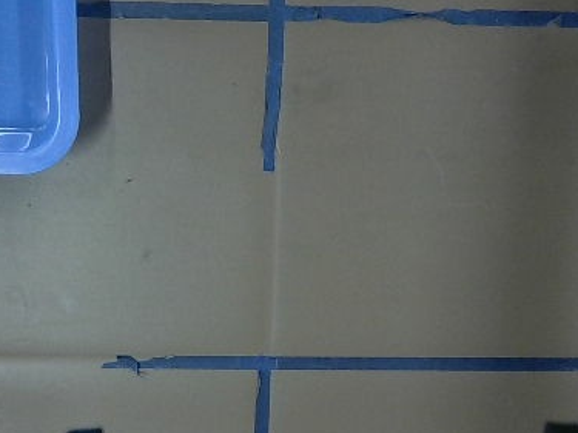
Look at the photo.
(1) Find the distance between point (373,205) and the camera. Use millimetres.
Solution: 484 mm.
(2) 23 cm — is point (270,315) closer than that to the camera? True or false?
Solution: false
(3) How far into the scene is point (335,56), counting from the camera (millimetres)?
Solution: Its depth is about 456 mm.
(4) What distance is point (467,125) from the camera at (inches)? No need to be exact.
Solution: Point (467,125) sits about 19 in away.
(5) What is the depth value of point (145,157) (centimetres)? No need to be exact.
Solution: Roughly 47 cm.
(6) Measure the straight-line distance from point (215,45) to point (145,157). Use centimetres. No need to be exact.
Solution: Best guess: 9 cm.
